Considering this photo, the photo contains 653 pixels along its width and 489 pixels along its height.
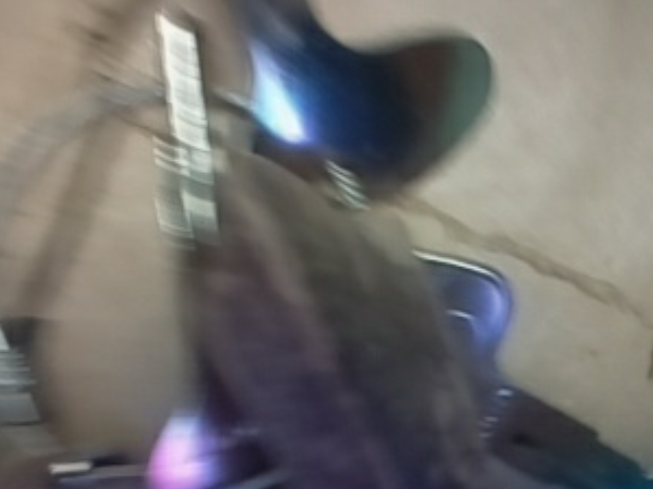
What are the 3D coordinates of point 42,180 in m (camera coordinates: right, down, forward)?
(-0.038, -0.009, 0.095)

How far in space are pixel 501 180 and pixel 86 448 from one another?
66 millimetres

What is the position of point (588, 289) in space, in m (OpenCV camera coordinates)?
(0.035, 0.006, 0.096)

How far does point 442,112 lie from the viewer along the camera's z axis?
0.096 metres

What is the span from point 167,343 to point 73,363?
0.013 m

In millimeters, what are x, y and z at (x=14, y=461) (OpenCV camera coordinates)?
(-42, 29, 92)

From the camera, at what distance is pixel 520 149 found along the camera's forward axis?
3.81 inches

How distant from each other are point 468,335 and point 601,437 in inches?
0.91

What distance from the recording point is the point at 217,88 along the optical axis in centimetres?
9.6

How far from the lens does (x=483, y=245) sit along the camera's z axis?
0.315ft

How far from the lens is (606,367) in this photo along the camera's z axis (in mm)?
95

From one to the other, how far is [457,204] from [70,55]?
2.16 inches

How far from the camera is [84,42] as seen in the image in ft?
0.315

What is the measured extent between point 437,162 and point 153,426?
0.168 ft

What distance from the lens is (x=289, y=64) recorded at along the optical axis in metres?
0.096

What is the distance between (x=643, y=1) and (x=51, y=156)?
0.081 meters

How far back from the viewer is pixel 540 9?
3.84 inches

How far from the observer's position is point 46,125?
9.6cm
